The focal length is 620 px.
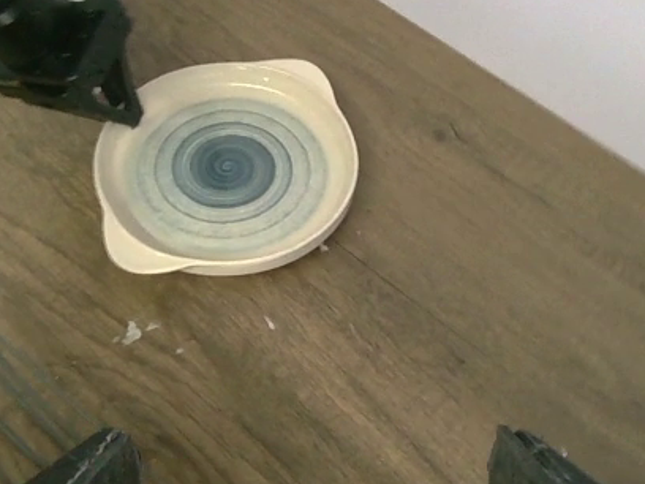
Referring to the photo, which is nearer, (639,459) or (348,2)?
(639,459)

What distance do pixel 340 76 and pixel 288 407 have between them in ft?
0.944

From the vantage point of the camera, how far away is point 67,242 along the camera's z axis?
416 millimetres

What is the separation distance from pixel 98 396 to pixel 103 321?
1.92 inches

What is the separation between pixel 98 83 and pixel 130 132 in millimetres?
73

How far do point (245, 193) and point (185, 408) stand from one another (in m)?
0.156

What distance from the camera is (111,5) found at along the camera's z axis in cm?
37.4

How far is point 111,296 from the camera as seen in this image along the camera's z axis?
39.8cm

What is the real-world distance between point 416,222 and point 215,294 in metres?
0.153

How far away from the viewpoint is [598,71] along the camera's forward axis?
18.72 inches

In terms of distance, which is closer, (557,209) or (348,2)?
(557,209)

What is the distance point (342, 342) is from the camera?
1.294 feet

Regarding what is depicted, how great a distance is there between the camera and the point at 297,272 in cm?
41.9

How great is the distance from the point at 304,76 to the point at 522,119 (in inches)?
7.27

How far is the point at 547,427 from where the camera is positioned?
0.376 metres

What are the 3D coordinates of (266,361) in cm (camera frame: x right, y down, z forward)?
(-3.5, 7.4, 38.3)

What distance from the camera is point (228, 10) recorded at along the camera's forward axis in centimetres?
56.0

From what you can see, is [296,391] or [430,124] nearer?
[296,391]

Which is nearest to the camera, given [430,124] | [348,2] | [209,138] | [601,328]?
[601,328]

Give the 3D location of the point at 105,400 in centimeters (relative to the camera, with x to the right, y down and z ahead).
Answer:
(-12.9, 9.4, 36.0)

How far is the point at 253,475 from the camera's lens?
34.6 centimetres

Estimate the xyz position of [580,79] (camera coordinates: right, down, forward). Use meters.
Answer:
(0.204, -0.128, 0.490)

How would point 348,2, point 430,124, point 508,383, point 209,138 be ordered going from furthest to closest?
point 348,2, point 430,124, point 209,138, point 508,383
